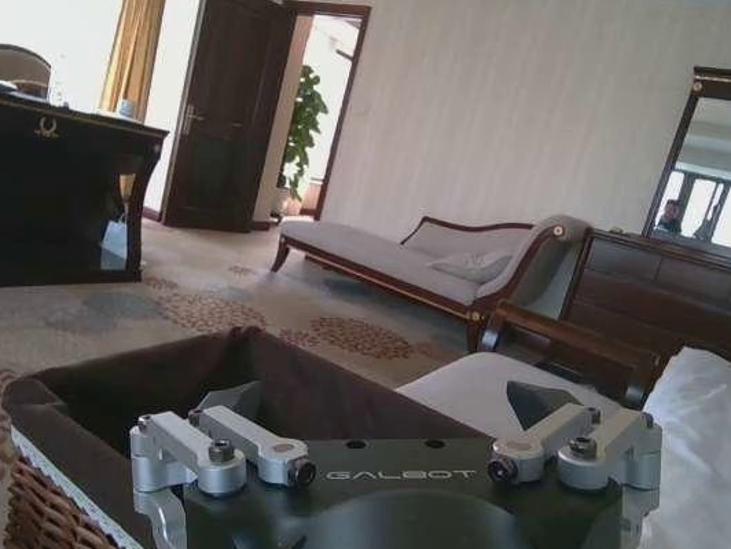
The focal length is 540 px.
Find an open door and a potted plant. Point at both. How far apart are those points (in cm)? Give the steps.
Open door: at (223, 103), depth: about 427.7 cm
Potted plant: at (302, 124), depth: about 506.1 cm
Offset across the image: about 55.6 cm
Depth offset = 506.1 - 427.7 = 78.4 cm
Straight-line distance = sqrt(offset across the image^2 + depth offset^2) = sqrt(55.6^2 + 78.4^2) = 96.1 cm
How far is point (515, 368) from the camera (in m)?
1.576
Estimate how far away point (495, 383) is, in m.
1.407
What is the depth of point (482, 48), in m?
3.684
